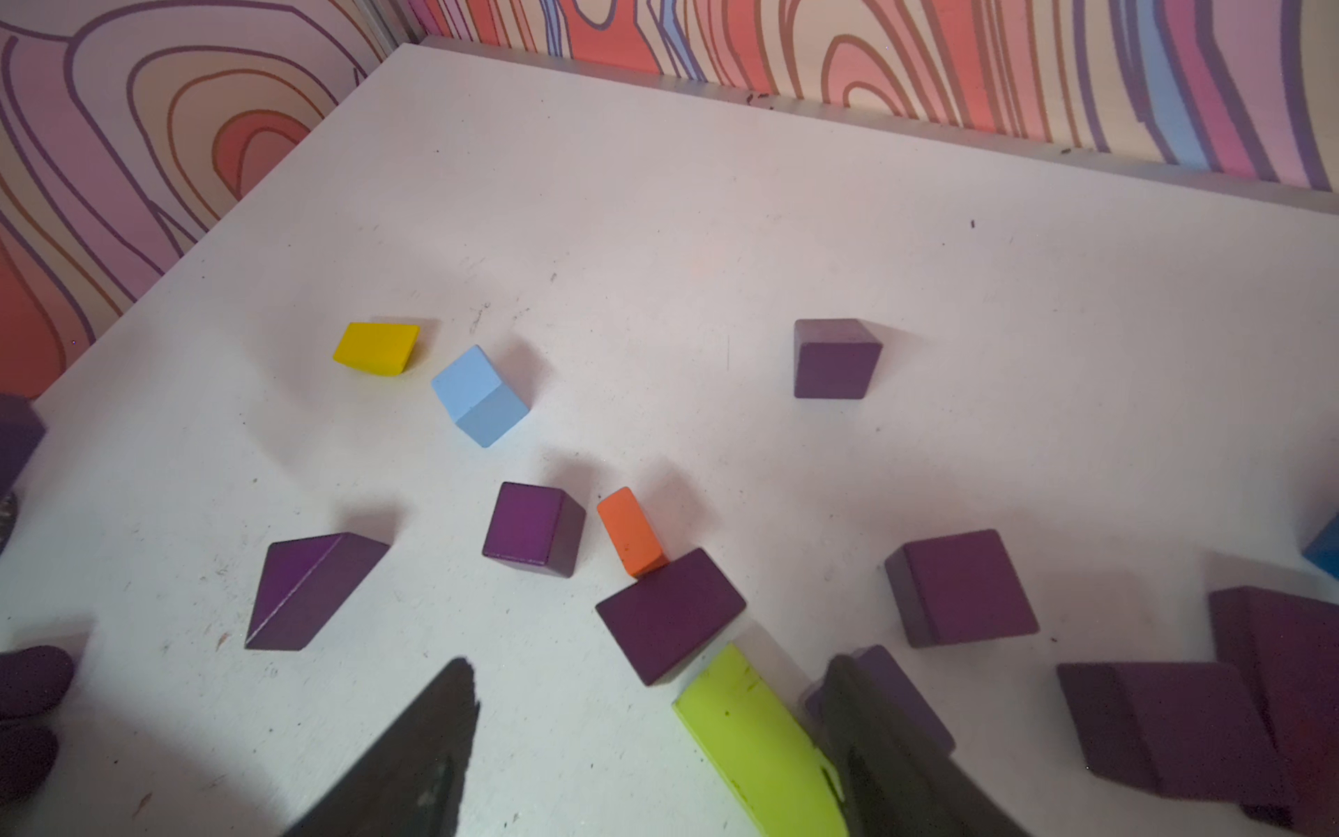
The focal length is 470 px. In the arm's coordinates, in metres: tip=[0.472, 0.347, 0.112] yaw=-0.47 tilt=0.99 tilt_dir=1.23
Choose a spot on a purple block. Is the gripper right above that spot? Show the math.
Purple block: at (670, 615)
Going straight down, the gripper lands at: (695, 693)
Gap right in the image ≈ -0.007 m
Gap up in the image ≈ 0.023 m
Image right, in the arm's axes = (cos(yaw), sin(yaw)) = (cos(-0.47), sin(-0.47)) = (0.892, -0.453)
Image up, in the arm's axes = (-sin(yaw), cos(yaw)) = (0.453, 0.892)
Move = gap right × image right + gap up × image up = -0.007 × (0.892, -0.453) + 0.023 × (0.453, 0.892) = (0.004, 0.024) m
New position = tip + move = (0.472, 0.347) + (0.004, 0.024) = (0.476, 0.371) m
Distance to move = √(0.004² + 0.024²) = 0.024 m
Lined up (within 0.02 m)? 0.024 ≥ 0.02, so no
